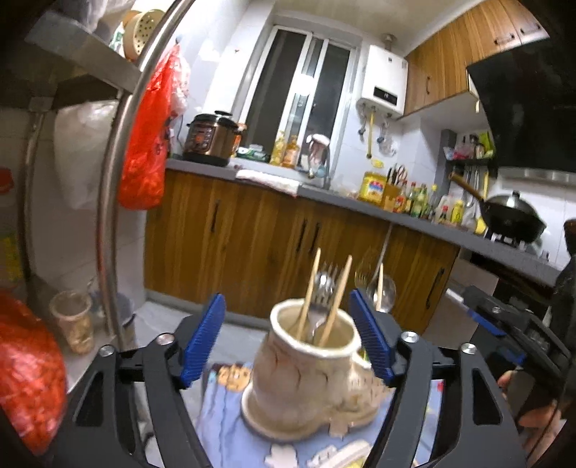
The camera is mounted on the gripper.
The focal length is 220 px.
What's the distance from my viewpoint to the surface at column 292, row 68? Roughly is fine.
142 cm
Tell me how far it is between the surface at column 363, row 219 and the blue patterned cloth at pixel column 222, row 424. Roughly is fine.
98 cm
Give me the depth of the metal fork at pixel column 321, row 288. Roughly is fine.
22 cm
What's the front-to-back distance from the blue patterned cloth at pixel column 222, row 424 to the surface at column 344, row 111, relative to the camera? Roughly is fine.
129 cm
